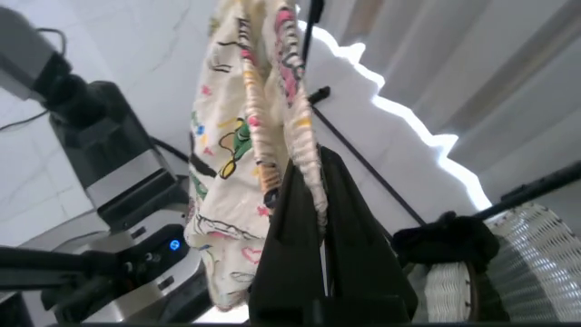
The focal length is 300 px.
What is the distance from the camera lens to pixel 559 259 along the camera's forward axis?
2.217ft

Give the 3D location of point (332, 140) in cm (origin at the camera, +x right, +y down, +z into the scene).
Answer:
(18.4, -9.4, 123.1)

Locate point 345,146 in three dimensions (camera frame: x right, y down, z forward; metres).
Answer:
(0.235, -0.067, 1.221)

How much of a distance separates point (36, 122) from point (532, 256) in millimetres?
1654

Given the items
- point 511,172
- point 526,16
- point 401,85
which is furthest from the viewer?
point 401,85

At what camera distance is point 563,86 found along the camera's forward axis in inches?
30.83

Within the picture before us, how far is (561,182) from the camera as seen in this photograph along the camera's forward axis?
1.782 ft

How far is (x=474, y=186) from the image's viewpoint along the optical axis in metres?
1.182

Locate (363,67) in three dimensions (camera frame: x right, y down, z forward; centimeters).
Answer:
(35.7, -45.4, 140.0)

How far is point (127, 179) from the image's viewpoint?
56.2 cm

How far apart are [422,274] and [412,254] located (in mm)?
93

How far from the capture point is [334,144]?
122.1 centimetres

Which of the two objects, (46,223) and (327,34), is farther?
(327,34)

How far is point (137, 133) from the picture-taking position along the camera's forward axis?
590 mm

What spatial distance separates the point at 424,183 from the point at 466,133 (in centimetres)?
24.1

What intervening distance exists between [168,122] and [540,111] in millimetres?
1265

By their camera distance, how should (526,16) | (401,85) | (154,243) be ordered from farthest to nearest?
(401,85) > (526,16) > (154,243)

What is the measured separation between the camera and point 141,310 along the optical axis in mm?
447

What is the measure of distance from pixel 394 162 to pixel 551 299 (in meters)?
0.644

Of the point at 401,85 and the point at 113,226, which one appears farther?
the point at 401,85

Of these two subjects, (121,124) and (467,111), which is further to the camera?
(467,111)

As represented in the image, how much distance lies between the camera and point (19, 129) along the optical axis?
1.066 m

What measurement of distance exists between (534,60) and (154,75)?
4.433 ft
